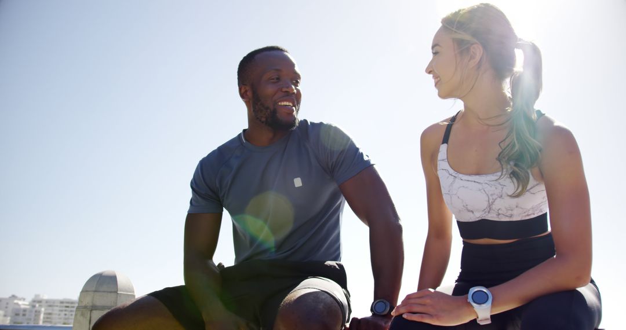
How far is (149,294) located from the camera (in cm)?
359

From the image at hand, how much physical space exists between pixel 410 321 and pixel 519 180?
81 cm

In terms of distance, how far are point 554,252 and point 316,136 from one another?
1.80 metres

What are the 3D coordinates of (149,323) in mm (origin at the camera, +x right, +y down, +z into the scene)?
(-1036, 1007, 3414)

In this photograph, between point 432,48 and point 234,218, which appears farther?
point 234,218

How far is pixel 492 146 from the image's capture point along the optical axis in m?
2.71

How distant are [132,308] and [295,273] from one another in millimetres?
1087

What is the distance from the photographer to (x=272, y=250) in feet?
12.0

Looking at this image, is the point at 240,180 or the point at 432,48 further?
the point at 240,180

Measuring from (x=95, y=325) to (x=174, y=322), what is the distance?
528 millimetres

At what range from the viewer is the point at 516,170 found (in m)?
2.49

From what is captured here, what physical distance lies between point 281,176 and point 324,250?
58 cm

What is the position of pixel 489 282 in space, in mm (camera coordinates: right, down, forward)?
(826, 552, 2525)

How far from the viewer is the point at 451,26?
9.30 ft

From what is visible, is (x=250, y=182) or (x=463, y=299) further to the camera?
(x=250, y=182)

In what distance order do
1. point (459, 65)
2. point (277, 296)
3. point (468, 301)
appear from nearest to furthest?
point (468, 301)
point (459, 65)
point (277, 296)

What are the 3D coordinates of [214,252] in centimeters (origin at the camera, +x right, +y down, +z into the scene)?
(-71, 63, 388)

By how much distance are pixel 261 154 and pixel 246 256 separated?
0.73 metres

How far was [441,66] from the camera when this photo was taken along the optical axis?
112 inches

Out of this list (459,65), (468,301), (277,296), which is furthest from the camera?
(277,296)

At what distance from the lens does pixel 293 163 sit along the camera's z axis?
146 inches

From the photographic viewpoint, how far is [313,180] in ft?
11.8

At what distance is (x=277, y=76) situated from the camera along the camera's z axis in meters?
4.07
